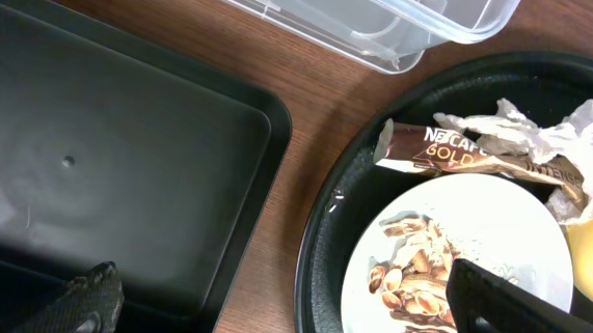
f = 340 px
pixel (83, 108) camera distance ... 9.0 inches
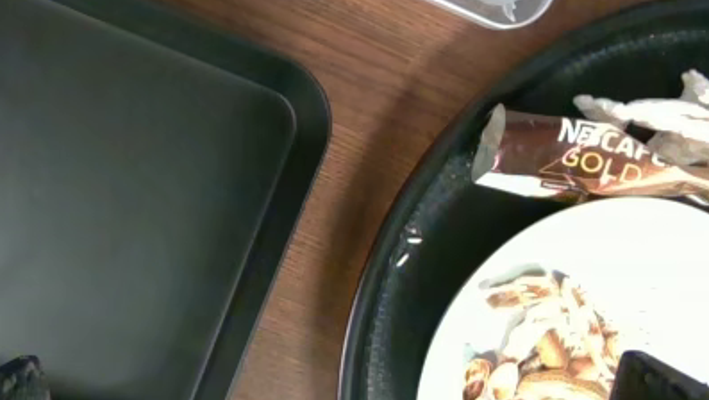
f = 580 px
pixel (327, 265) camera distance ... 10.2 inches
